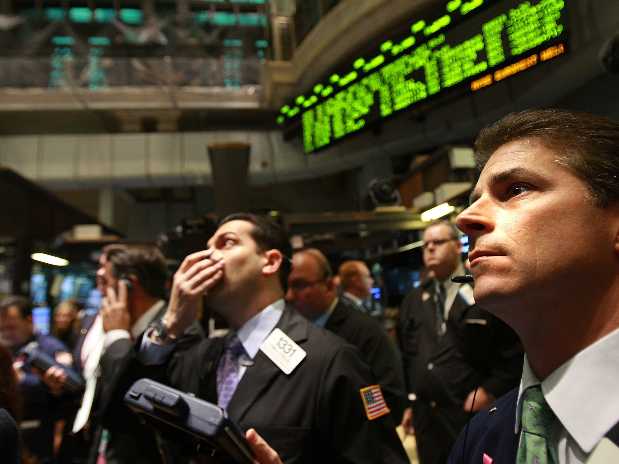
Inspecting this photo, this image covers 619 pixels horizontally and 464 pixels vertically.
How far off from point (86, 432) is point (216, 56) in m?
6.78

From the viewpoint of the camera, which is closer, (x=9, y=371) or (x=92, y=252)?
(x=9, y=371)

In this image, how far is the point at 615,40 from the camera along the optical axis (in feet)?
4.16

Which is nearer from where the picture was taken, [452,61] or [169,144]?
[452,61]

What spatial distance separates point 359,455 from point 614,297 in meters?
0.81

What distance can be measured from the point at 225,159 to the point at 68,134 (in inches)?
299

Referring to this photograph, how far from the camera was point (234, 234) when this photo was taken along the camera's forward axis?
5.26 ft

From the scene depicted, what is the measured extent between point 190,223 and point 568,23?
250cm

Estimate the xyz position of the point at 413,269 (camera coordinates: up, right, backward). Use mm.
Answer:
(-306, 863, -3415)

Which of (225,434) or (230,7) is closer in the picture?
(225,434)

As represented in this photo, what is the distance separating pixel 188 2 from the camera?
7.98 metres

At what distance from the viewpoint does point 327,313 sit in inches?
104

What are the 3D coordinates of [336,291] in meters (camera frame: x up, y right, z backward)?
(-0.57, 0.26, -3.96)

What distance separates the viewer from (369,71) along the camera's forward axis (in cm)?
513

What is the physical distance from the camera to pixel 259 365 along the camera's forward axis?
1.35 meters

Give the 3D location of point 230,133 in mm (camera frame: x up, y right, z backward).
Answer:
(1976, -1576, -8224)

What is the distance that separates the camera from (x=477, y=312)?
200 centimetres

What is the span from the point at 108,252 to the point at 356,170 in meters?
6.04

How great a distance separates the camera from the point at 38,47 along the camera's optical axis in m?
7.38

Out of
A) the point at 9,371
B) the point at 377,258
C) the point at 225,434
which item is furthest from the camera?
the point at 377,258

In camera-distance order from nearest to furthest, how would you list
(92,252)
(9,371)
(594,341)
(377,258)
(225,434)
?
(594,341) < (225,434) < (9,371) < (377,258) < (92,252)

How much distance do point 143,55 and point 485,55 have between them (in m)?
6.10

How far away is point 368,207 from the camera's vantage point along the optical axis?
3.98m
